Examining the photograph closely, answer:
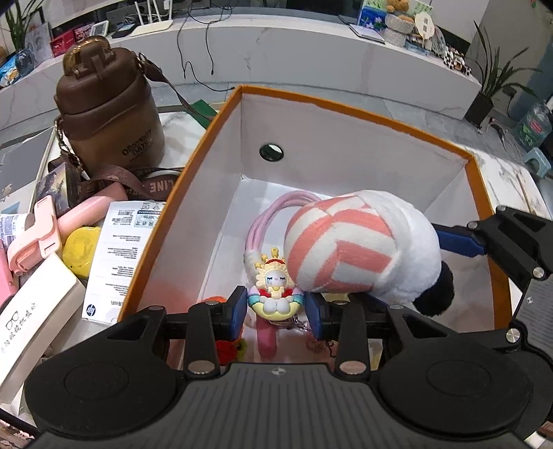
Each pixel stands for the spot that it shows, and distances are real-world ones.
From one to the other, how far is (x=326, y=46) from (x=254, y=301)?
1.190 m

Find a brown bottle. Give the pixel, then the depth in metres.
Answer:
(110,110), 0.178 metres

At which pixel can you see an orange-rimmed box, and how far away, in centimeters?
[194,165], 13.8 centimeters

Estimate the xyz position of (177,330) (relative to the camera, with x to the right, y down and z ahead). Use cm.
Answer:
(-3.9, 3.9, 9.0)

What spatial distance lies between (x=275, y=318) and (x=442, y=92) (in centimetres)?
154.9

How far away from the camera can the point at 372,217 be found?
0.127 m

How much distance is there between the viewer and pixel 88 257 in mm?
194

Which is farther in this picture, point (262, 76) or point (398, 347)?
point (262, 76)

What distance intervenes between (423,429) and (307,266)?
93 millimetres

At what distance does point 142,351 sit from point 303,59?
4.110 feet

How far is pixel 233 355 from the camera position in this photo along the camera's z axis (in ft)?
0.563

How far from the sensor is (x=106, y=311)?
16.3 centimetres

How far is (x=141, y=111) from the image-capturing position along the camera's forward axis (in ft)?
0.684

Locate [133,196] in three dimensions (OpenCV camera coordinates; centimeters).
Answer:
(-15.1, -3.6, 23.9)

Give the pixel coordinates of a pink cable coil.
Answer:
[266, 221]

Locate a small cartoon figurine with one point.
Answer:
[274,294]

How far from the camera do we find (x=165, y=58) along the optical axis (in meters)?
0.913

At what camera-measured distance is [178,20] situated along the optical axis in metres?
0.854

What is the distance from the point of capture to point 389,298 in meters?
0.142

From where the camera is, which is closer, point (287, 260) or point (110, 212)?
point (287, 260)

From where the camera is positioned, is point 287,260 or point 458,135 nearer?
point 287,260
